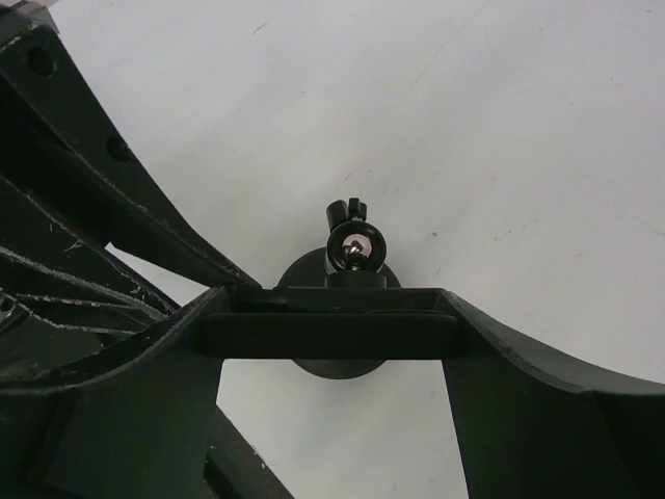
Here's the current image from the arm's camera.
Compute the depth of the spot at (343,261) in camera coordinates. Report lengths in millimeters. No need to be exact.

182

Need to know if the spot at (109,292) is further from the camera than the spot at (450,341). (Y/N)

Y

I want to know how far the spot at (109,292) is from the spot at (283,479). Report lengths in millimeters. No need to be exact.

245

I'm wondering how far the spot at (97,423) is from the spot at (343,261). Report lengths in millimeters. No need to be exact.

127

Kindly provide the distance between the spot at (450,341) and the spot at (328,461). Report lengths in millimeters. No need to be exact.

262

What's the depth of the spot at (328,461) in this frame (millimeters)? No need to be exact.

326

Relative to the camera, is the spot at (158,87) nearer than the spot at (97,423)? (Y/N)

N

